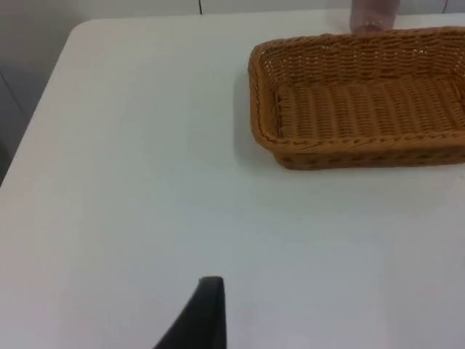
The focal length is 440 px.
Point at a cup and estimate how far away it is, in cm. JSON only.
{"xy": [374, 14], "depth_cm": 65.6}
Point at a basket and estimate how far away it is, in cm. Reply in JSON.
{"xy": [363, 109], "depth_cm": 57.8}
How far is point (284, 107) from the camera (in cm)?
59.2
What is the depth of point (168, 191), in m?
0.51
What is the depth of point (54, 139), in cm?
58.0
